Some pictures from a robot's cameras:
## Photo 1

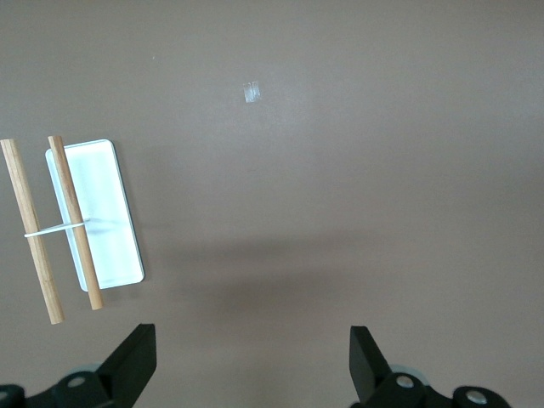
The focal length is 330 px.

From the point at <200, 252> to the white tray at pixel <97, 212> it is 178 mm.
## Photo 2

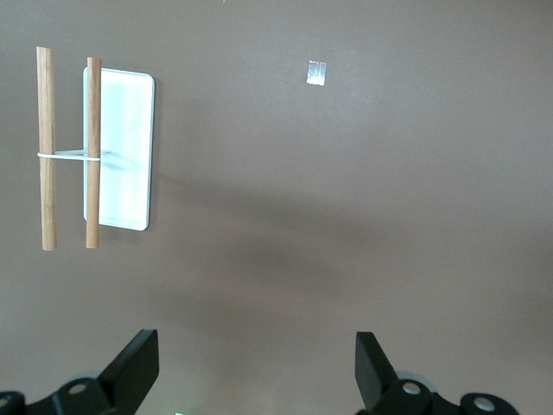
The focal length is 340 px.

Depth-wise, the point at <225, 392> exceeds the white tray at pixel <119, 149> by 92 mm.
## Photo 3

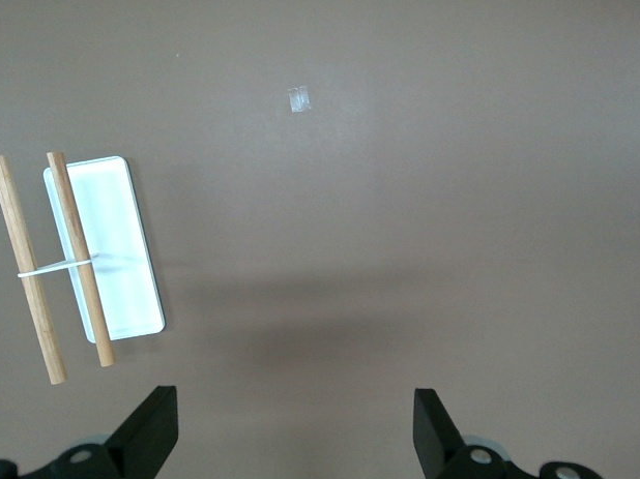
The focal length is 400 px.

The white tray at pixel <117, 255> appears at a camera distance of 529 mm.
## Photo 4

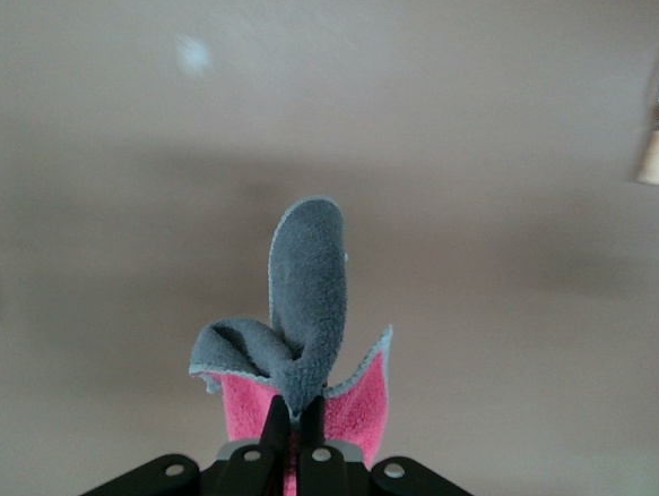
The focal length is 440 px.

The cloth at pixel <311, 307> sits 174 mm from the camera.
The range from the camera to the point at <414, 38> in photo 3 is 505 mm.
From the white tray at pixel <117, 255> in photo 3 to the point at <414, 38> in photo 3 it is 475 mm.
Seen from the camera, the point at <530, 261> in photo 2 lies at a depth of 502 mm.
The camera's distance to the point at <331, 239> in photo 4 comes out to 190 mm.
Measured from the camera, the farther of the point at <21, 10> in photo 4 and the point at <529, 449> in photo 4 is the point at <529, 449> in photo 4.
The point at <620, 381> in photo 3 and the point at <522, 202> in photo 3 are 307 mm apart.
